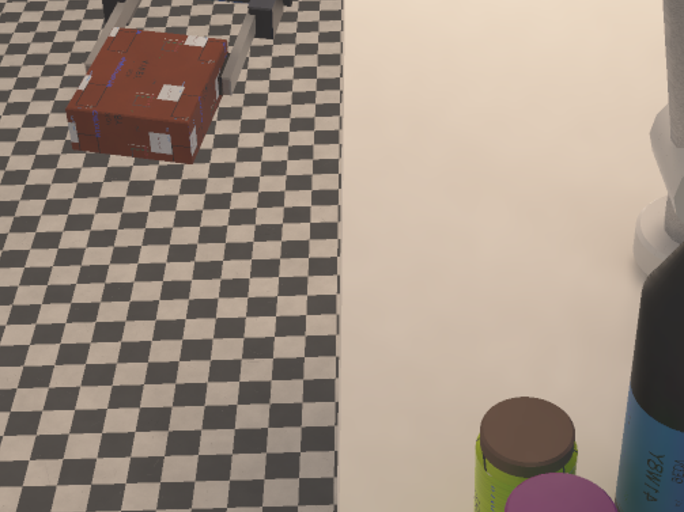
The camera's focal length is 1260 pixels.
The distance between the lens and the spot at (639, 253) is 117.1 centimeters.
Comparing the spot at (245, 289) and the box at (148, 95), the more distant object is the spot at (245, 289).
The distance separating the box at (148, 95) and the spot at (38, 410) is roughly 168.0 centimeters.
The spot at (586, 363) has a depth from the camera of 108.8 centimeters.
